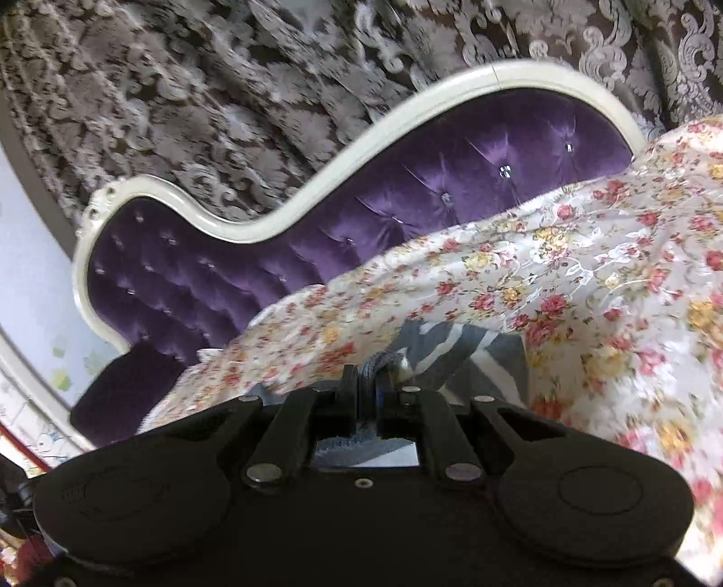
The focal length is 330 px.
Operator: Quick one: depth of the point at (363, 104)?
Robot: Maybe 0.454 meters.
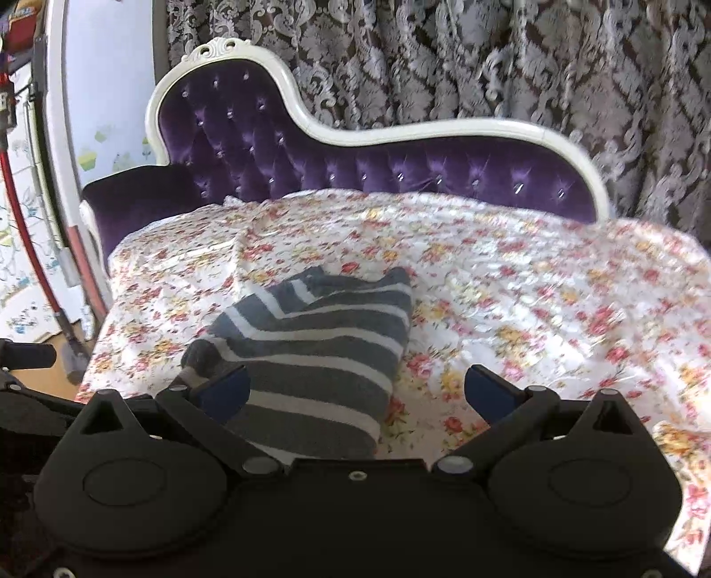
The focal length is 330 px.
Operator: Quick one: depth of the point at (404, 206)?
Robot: Maybe 0.676 meters.
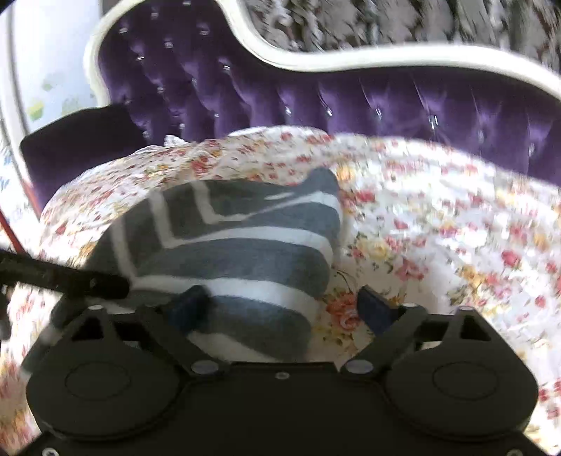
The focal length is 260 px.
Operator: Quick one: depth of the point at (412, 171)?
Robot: Maybe 0.286 meters.
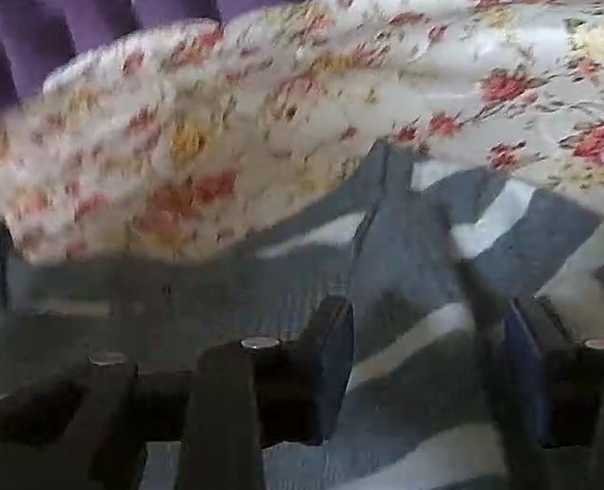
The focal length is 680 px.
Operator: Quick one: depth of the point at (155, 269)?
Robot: Maybe 0.256 meters.
